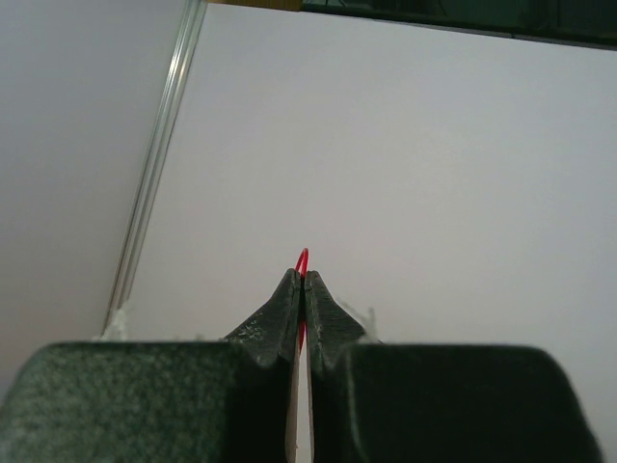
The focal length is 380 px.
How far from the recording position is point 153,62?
81.4cm

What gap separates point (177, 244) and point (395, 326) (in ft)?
1.73

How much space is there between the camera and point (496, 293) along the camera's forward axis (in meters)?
0.50

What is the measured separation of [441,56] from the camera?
551mm

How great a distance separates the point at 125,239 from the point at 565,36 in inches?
36.70

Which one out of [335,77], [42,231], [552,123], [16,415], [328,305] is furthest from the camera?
[42,231]

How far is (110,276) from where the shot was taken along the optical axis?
919mm

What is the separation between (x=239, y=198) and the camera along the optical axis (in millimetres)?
753

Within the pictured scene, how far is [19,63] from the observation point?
0.64 m

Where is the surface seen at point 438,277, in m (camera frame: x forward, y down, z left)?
(0.538, 0.069, -0.190)

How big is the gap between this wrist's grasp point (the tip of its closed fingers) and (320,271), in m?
0.50

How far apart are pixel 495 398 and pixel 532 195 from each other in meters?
0.53

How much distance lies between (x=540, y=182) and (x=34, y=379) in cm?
55.5

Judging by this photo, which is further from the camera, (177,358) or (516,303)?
(516,303)

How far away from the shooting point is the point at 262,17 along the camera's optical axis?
0.74 meters

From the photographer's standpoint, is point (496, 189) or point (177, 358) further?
point (496, 189)

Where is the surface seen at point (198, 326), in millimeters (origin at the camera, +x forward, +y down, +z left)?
(806, 210, 232)

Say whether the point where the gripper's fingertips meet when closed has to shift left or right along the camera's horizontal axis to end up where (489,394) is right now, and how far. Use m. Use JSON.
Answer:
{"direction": "right", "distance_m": 0.022}

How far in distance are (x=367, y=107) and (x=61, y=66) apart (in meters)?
0.56

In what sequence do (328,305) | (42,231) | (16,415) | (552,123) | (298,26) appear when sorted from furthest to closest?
(42,231)
(298,26)
(552,123)
(328,305)
(16,415)

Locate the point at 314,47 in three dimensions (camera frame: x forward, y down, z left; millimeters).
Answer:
(670, -326, -16)

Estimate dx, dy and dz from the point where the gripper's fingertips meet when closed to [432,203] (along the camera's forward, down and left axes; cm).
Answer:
(39.9, -5.8, -19.2)

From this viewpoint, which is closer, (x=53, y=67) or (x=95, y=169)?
(x=53, y=67)

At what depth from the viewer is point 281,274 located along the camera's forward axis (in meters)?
0.69

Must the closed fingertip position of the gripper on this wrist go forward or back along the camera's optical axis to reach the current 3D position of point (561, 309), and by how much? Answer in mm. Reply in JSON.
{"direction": "forward", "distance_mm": 308}

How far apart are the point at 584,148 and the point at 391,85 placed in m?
0.28

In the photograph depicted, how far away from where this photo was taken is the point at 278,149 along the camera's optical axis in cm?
70.5
